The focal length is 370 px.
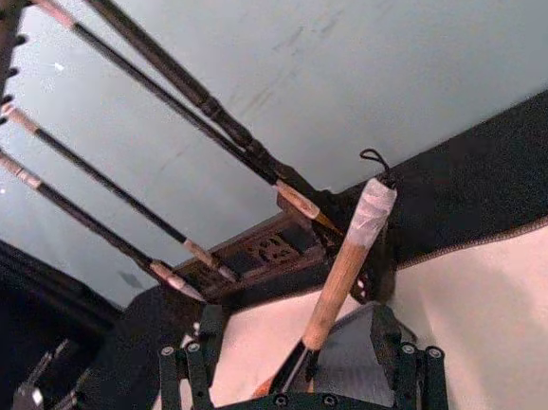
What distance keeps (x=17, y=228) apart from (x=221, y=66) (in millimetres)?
761

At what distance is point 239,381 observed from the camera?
15.42 inches

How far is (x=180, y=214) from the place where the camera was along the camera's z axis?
640 mm

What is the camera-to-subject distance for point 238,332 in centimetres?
45.0

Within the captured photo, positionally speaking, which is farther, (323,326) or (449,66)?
(449,66)

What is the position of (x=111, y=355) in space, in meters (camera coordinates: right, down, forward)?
(-0.343, 0.319, 0.794)

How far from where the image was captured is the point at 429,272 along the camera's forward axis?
28.6 cm

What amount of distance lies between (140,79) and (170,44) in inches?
8.03

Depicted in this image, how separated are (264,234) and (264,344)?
0.469 ft

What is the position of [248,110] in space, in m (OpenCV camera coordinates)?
(-0.029, -0.112, 0.438)

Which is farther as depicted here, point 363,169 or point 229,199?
point 229,199

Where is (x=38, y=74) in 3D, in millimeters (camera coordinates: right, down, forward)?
(-314, -175, 496)

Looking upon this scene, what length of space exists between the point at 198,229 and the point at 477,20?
507 mm

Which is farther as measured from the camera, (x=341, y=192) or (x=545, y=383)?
(x=341, y=192)

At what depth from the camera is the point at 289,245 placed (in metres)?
0.325

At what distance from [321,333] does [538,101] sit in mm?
278

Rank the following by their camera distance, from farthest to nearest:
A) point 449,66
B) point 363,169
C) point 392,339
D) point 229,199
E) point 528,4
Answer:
1. point 229,199
2. point 363,169
3. point 449,66
4. point 528,4
5. point 392,339

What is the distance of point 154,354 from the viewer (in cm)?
61.7

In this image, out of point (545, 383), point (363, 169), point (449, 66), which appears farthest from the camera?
point (363, 169)

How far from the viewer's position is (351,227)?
0.178 m

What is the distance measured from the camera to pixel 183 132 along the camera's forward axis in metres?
0.496

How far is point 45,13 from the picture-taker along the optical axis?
422mm

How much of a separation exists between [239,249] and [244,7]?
9.06 inches
